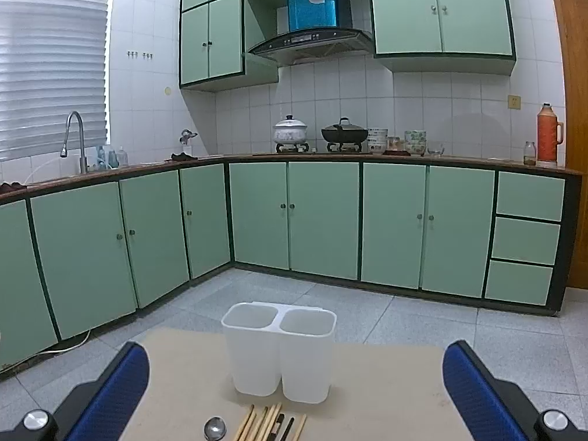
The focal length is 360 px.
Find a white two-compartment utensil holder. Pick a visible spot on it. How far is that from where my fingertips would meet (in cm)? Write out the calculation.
Where the fingertips would meet: pixel (299, 345), depth ~ 12.9 cm
White two-compartment utensil holder: pixel (273, 342), depth ~ 45.4 cm
Ahead = object depth - fingertip depth = 45.4 - 12.9 = 32.5 cm
Right of the fingertips ~ -3.1 cm
Down from the fingertips ~ 8.8 cm
Distance = sqrt(ahead**2 + right**2 + down**2) = sqrt(32.5**2 + (-3.1)**2 + 8.8**2) = 33.8 cm
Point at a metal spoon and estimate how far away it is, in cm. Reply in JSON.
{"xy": [215, 429], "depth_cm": 41.6}
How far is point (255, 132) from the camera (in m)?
2.751
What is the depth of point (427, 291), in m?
1.876
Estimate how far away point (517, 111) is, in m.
1.794
